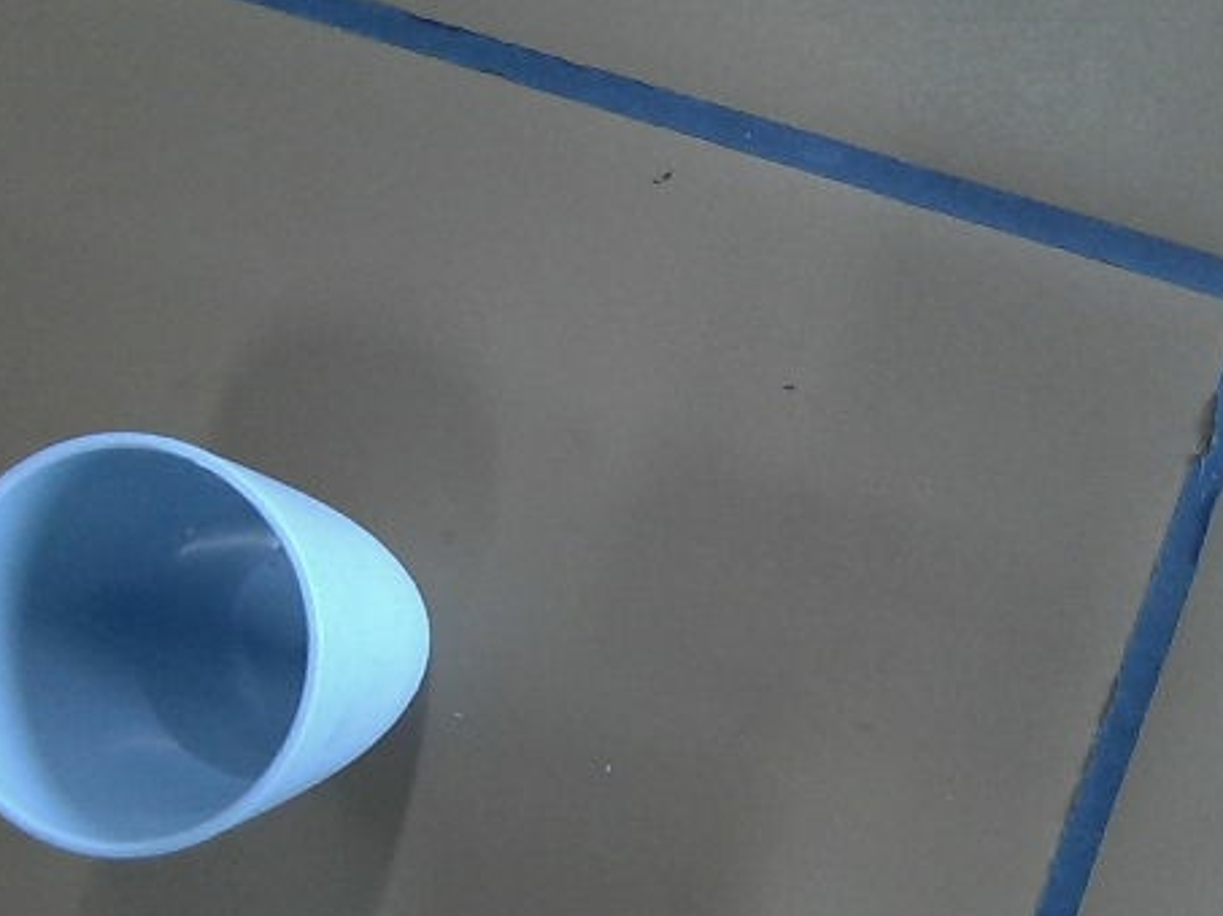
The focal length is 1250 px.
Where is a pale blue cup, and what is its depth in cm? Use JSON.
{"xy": [168, 641], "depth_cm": 31.2}
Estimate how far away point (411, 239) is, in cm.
33.3
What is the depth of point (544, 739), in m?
0.330
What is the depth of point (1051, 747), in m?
0.320
